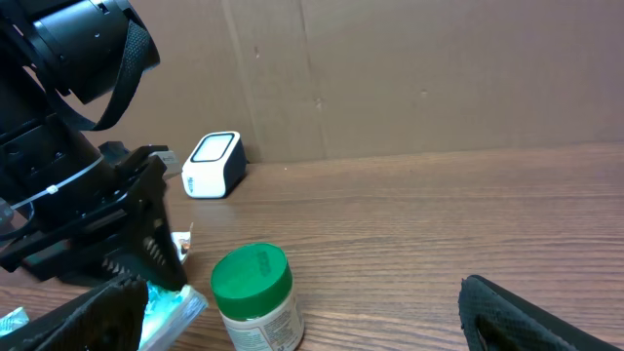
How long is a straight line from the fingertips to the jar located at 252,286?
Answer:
16.7 cm
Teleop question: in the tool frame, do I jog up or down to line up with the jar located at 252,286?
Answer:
down
